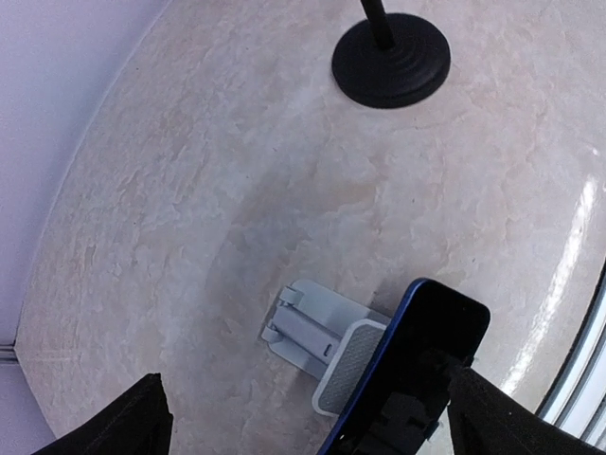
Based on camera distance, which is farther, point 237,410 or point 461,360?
point 237,410

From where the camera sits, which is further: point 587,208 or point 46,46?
point 46,46

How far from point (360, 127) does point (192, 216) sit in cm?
18.7

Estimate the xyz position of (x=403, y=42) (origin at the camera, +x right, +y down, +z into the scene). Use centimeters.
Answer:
(9.0, -16.7, 26.1)

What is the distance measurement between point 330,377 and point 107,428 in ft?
0.45

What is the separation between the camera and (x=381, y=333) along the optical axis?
183 mm

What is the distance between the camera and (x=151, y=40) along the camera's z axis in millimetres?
472

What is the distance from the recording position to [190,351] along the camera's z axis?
29.7cm

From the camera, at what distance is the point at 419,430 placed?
18.3 cm

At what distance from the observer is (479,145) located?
0.23 metres

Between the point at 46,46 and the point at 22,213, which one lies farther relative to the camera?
the point at 22,213

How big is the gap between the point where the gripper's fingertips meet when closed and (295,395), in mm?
175

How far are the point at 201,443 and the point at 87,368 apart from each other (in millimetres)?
213

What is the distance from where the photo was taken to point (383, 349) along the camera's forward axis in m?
0.17

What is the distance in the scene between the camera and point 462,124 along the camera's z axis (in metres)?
0.24

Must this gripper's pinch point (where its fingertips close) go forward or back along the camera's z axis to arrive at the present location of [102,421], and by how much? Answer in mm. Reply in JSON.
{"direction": "back", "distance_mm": 31}

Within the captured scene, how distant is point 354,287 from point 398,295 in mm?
34

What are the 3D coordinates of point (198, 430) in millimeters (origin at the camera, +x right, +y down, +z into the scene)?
(-103, 198, 275)

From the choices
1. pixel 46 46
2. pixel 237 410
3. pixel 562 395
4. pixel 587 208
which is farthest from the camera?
pixel 46 46

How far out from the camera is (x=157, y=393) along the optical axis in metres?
0.09

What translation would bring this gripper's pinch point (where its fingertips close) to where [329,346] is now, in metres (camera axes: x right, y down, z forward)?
(0.016, 0.025, 0.111)

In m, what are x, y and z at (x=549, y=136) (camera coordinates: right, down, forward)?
(0.197, -0.073, 0.211)

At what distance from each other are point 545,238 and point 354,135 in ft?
0.58

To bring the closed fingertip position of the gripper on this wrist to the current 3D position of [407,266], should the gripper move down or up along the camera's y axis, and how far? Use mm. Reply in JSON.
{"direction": "up", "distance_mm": 22}

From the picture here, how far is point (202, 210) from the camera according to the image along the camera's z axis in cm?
32.8

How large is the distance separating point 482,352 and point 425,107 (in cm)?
19.9

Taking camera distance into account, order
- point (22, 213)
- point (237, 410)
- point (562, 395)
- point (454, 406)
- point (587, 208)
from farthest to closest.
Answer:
point (22, 213), point (237, 410), point (587, 208), point (562, 395), point (454, 406)
